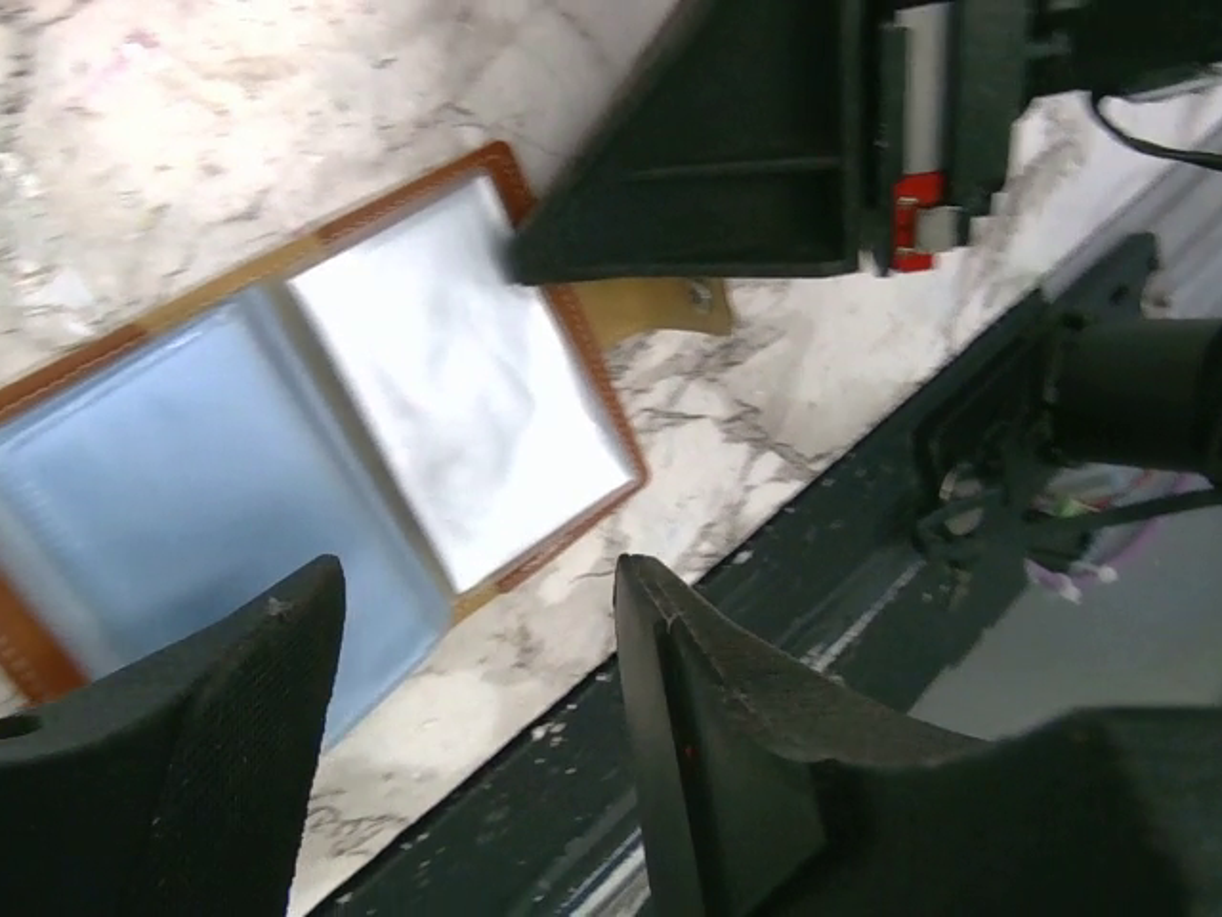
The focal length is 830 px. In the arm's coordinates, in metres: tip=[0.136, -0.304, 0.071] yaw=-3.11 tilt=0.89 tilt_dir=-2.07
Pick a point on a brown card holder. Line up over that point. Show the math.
Brown card holder: pixel (610, 310)
Going straight down, the gripper lands at: (366, 522)
Offset right in the picture ≈ 0.076 m
Offset up in the picture ≈ 0.051 m
Picture right, in the arm's axes = (cos(yaw), sin(yaw)) = (cos(-3.11), sin(-3.11)) = (-1.000, -0.032)
Picture up, in the arm's axes = (-sin(yaw), cos(yaw)) = (0.032, -1.000)
Move = offset right · picture right + offset up · picture up = 0.076 · (-1.000, -0.032) + 0.051 · (0.032, -1.000) = (-0.074, -0.053) m
Goal = tip + move = (0.136, -0.304) + (-0.074, -0.053) = (0.062, -0.357) m
Length of the move = √((-0.074)² + (-0.053)²) = 0.091 m
Lined up to begin with (within 0.02 m)? 0.091 ≥ 0.02, so no
